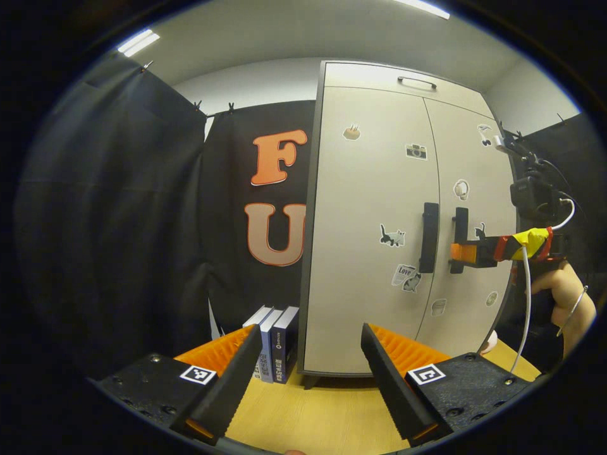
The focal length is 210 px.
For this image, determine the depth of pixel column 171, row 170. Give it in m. 0.758 m.
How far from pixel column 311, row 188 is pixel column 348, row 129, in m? 0.170 m.
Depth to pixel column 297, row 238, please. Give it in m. 0.931 m.
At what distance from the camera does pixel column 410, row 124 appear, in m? 0.357 m.
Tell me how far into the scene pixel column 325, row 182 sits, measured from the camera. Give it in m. 0.389 m.
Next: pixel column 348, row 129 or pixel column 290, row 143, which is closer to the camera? Pixel column 348, row 129.
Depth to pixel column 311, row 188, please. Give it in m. 0.395 m.
